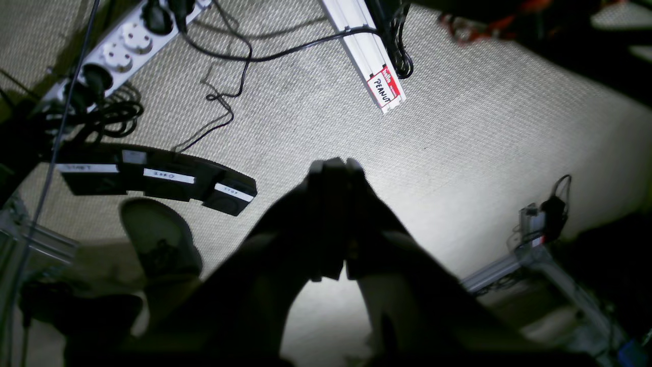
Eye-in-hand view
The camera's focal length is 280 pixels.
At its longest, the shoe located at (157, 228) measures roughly 23.7 cm.
